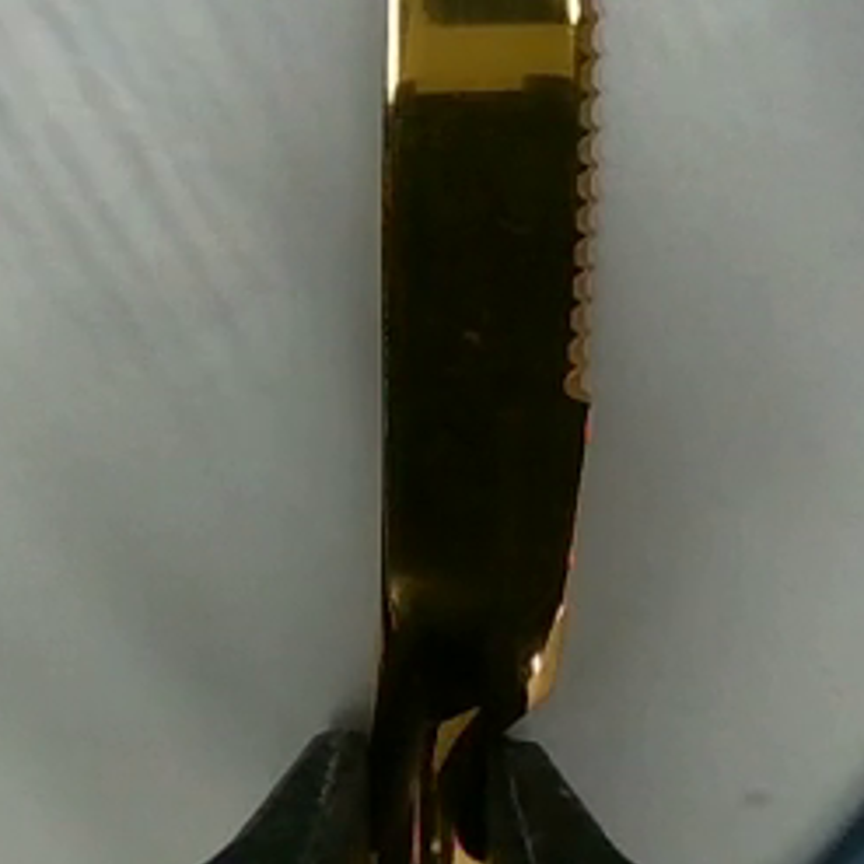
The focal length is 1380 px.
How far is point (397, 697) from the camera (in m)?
0.14
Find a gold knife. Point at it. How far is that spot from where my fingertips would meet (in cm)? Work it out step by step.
Where the fingertips would meet: at (425, 758), depth ~ 14.9 cm
Gold knife: at (487, 89), depth ~ 11.3 cm
Ahead = object depth - fingertip depth = 11.3 - 14.9 = -3.6 cm
Right of the fingertips ~ 0.5 cm
Down from the fingertips ~ -6.0 cm
Distance = sqrt(ahead**2 + right**2 + down**2) = sqrt((-3.6)**2 + 0.5**2 + (-6.0)**2) = 7.0 cm
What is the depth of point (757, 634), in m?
0.14
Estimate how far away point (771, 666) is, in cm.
14.3
